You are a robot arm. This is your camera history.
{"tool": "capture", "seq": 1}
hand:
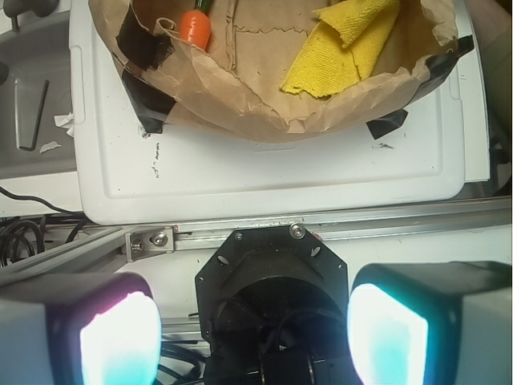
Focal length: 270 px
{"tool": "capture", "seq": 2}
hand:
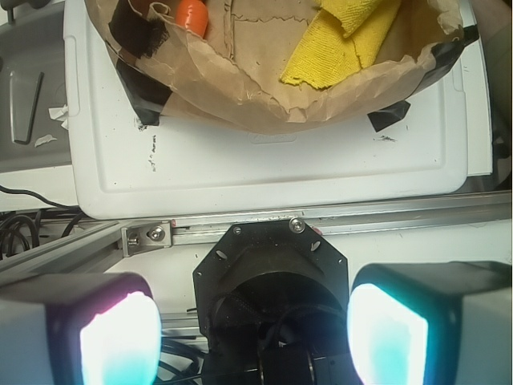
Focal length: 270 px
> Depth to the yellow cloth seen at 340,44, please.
22.9 centimeters
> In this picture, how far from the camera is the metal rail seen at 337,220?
25.5 centimeters
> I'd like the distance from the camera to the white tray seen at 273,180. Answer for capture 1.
25.9 centimeters
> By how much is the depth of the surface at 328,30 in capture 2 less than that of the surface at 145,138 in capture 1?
3.7 centimeters
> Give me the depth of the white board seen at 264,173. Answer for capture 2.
25.6 centimeters
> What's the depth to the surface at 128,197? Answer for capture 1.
26.2 centimeters
